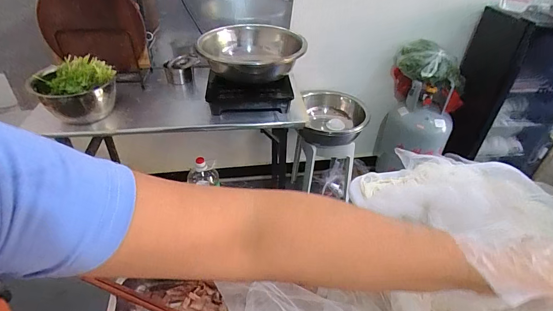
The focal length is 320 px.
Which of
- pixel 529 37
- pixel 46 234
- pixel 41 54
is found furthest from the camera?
pixel 529 37

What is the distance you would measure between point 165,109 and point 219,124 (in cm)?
30.1

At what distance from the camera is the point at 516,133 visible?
172.5cm

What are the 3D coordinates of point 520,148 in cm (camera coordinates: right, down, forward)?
(133.8, -3.9, 175.3)

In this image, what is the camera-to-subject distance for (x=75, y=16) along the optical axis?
1199 mm

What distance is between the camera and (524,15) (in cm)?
148.4

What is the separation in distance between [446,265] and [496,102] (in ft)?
5.405

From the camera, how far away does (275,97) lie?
1.194 meters

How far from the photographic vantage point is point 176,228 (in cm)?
23.0

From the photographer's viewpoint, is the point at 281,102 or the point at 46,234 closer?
the point at 46,234

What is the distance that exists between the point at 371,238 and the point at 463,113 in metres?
1.788

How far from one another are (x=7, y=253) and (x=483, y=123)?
6.295 ft

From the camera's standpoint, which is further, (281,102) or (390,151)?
(390,151)

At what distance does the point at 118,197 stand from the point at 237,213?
0.289 ft

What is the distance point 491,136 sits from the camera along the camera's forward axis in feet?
5.809

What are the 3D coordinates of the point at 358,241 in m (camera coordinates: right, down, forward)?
(0.068, 0.071, 0.267)

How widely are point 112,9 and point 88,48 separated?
0.172m

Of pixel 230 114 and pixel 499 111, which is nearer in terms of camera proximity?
pixel 230 114

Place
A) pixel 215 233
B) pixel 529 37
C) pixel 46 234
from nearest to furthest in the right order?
pixel 46 234 → pixel 215 233 → pixel 529 37

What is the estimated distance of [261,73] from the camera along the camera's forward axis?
1.152m

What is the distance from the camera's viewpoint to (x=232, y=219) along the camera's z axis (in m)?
0.257

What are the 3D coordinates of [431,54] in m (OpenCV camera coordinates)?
(0.763, -0.493, 1.572)

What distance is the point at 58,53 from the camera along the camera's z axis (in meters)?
1.191
